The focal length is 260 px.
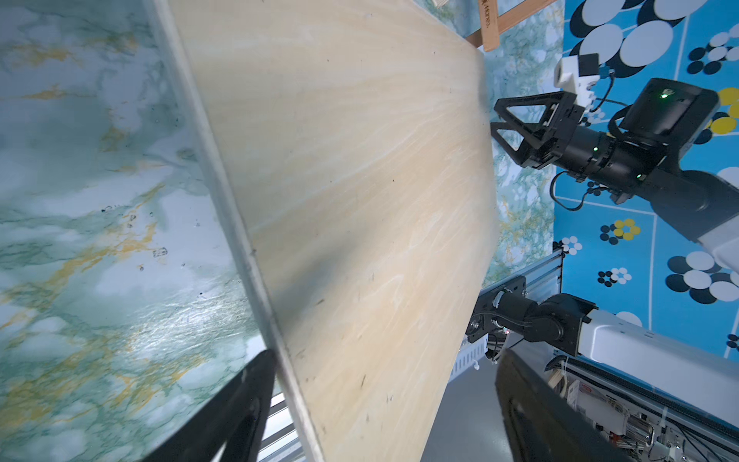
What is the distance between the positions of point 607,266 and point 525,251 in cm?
22.8

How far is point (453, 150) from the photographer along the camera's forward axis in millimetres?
261

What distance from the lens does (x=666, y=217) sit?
0.292 metres

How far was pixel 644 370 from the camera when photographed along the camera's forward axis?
1.074 ft

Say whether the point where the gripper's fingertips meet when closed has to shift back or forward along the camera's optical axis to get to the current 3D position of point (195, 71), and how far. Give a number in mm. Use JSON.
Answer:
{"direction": "back", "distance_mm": 20}

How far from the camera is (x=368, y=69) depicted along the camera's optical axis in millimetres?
146

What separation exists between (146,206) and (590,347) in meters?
0.539

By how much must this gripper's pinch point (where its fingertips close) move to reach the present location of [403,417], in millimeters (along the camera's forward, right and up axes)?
(73, 14, -71)

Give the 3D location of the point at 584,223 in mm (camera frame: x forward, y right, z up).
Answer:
(652, 507, -16)

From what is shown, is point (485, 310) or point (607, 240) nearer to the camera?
point (485, 310)

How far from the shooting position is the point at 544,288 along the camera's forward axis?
0.654 metres

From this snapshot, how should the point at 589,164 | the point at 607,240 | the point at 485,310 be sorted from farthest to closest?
the point at 607,240, the point at 485,310, the point at 589,164

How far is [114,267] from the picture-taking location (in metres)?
0.190

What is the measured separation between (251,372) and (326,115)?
0.099 metres

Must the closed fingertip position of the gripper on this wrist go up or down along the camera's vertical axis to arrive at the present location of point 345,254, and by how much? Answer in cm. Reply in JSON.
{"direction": "up", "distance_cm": 3.3}

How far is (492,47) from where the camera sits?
14.50 inches

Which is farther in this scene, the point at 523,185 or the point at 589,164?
the point at 523,185

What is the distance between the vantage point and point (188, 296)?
21.7 centimetres

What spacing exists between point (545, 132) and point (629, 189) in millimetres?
123

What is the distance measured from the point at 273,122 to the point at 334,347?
9.7 cm

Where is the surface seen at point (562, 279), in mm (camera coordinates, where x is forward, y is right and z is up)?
(704, 489, -158)

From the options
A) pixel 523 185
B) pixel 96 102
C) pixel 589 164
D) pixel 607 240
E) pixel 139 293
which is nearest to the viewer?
pixel 96 102

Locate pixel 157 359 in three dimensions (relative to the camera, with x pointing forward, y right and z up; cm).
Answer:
(20.9, -18.2, -10.7)

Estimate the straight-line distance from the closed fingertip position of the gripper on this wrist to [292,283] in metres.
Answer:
0.046

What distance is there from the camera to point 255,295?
0.315 feet

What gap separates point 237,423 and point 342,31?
155 mm

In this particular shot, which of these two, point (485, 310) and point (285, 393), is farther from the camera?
point (485, 310)
